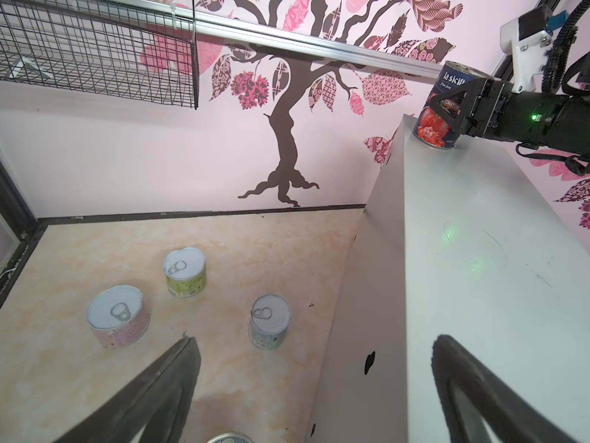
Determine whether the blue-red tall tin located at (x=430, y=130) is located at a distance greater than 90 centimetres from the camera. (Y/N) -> N
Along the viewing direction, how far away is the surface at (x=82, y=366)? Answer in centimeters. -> Roughly 42.0 centimetres
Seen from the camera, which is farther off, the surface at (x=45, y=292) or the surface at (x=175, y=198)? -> The surface at (x=175, y=198)
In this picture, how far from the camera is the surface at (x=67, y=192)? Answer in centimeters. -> Roughly 59.4 centimetres
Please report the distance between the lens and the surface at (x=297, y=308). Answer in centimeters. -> Roughly 54.1 centimetres
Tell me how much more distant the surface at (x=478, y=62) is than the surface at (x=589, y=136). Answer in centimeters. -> Roughly 41.6 centimetres
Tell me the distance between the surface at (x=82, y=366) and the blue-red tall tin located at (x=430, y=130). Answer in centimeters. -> Roughly 65.2 centimetres
